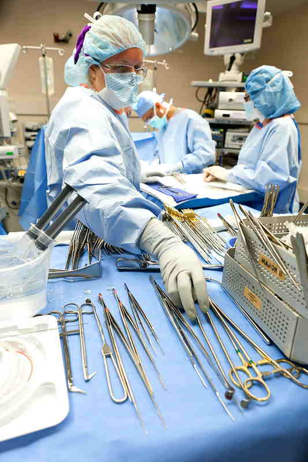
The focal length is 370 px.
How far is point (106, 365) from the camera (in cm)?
52.6
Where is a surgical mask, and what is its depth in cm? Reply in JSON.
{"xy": [120, 89], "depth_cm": 95.7}
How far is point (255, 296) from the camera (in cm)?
61.6
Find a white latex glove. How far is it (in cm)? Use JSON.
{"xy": [177, 268], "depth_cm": 66.4}
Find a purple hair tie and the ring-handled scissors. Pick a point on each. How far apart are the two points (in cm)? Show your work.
Purple hair tie: pixel (80, 42), depth ≈ 96.8 cm
Ring-handled scissors: pixel (245, 363), depth ≈ 53.2 cm
Difference in the image plane ≈ 75.3 cm
Depth difference = 96.8 - 53.2 = 43.6 cm
Distance = sqrt(difference in the image plane^2 + depth difference^2) = sqrt(75.3^2 + 43.6^2) = 87.0 cm
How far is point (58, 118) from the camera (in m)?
0.879
